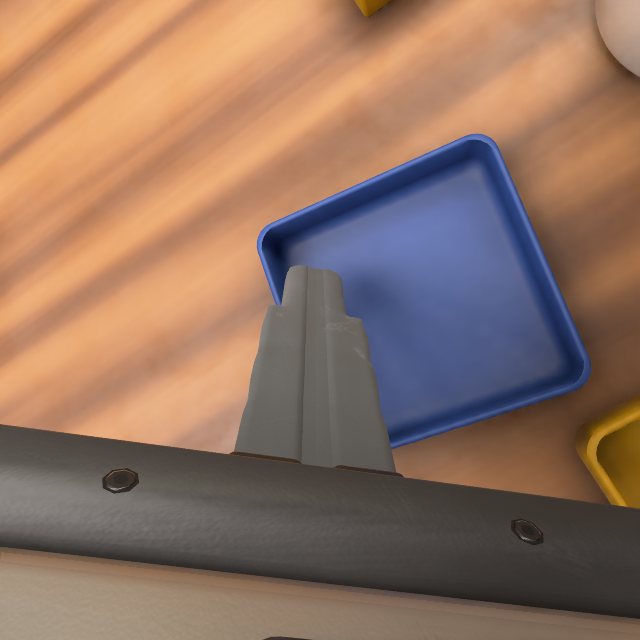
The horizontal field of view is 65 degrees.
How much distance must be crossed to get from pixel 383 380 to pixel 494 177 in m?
0.10

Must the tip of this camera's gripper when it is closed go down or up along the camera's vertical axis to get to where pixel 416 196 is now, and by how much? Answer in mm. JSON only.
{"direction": "up", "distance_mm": 47}

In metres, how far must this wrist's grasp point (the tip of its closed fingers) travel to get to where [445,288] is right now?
0.06

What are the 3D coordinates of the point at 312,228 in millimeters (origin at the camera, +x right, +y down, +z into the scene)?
(-4, -44, 241)

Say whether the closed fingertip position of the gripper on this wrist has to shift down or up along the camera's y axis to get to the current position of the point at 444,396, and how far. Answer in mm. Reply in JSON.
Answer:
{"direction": "down", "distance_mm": 44}

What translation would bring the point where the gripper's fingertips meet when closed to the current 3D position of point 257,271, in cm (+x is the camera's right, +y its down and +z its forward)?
(-2.8, -1.4, 4.6)

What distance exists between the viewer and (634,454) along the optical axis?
0.20 meters

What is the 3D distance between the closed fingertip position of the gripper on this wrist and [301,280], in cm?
2.3

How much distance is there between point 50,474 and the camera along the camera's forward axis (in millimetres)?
68

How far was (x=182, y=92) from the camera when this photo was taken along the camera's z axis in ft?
0.89

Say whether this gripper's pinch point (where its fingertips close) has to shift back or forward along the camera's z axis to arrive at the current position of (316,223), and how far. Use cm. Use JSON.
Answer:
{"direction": "forward", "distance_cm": 3.1}

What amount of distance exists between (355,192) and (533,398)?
0.11 m

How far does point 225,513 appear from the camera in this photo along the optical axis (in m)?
0.07

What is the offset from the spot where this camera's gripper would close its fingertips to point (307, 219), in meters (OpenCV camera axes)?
(-0.002, -0.035, 0.022)

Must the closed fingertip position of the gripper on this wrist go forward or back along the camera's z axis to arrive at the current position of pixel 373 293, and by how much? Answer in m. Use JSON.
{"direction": "forward", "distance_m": 0.027}

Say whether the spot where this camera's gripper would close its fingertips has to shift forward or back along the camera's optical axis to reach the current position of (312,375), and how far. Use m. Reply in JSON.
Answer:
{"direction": "back", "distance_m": 0.082}

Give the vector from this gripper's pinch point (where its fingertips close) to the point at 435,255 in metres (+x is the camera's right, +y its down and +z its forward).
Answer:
(0.056, -0.019, 0.021)

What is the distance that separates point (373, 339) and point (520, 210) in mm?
83

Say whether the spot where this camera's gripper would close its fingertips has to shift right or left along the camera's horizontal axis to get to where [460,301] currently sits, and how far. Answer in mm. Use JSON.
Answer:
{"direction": "right", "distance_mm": 66}

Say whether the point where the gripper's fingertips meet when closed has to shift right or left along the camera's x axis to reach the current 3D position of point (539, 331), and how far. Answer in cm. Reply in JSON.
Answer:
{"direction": "right", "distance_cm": 9.8}
